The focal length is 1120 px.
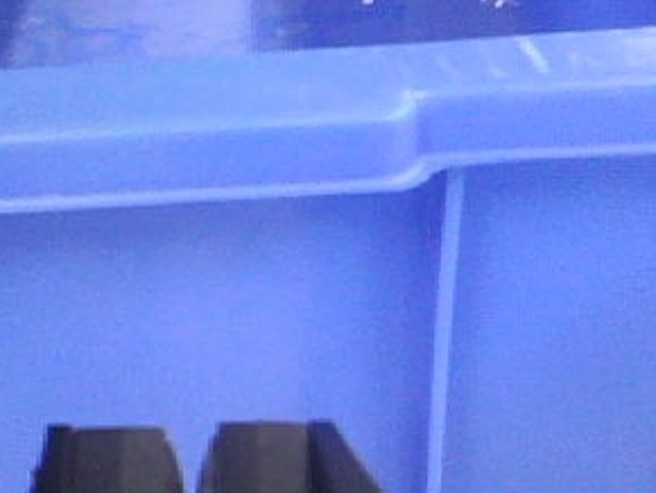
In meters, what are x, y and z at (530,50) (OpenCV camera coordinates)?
(0.033, -0.033, 0.191)

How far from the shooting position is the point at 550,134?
0.618ft

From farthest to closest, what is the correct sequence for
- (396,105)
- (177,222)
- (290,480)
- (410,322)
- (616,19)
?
(616,19) → (410,322) → (177,222) → (396,105) → (290,480)

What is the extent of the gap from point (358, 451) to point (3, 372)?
8.1 cm

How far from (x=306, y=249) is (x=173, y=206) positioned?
27mm

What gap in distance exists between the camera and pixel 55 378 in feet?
0.762

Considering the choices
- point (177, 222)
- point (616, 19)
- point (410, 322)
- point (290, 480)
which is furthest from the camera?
point (616, 19)

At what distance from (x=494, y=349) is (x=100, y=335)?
81 mm

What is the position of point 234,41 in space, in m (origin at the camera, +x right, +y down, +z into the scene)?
(-0.044, -0.098, 0.531)

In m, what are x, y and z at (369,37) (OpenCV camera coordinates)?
(0.020, -0.098, 0.528)

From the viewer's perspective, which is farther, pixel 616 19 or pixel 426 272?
pixel 616 19

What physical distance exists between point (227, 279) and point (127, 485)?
0.118m

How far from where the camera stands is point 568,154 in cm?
19.1

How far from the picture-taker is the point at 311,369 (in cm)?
23.6

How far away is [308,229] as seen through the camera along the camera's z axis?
21.1cm

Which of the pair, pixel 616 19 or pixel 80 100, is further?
pixel 616 19

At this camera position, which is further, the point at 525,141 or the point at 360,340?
the point at 360,340

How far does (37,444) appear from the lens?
0.805 ft

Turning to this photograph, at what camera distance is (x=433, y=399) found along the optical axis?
238mm

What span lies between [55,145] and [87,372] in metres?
0.069

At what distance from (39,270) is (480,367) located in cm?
9.4

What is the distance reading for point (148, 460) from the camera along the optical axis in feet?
0.338

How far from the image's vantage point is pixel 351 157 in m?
0.183
